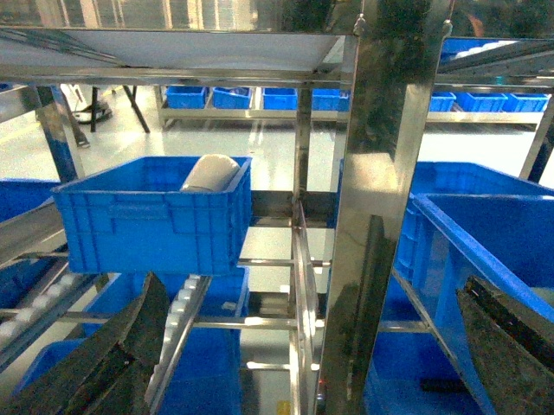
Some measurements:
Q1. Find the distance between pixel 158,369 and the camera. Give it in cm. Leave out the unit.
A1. 45.6

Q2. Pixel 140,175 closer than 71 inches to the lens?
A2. Yes.

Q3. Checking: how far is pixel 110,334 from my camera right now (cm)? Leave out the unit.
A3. 7.8

